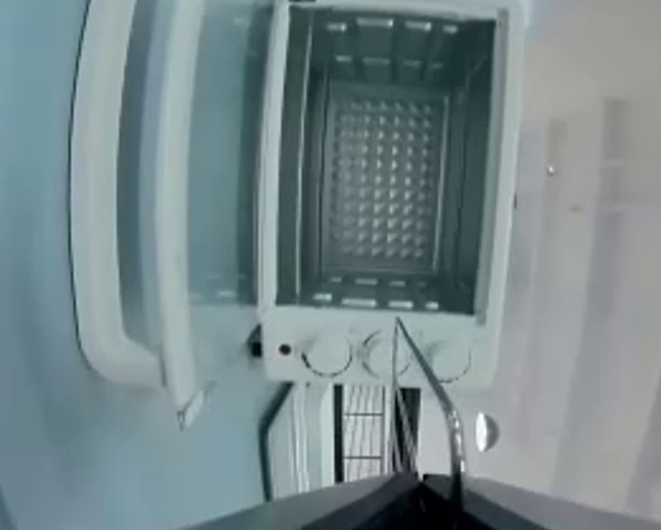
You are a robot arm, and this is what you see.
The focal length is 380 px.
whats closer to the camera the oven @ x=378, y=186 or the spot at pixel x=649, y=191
oven @ x=378, y=186
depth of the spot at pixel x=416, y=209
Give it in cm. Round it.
60
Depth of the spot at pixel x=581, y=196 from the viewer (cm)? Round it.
403
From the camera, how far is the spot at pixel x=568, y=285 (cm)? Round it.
420
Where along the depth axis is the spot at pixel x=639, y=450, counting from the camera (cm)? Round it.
274
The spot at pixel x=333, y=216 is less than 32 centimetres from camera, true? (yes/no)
no
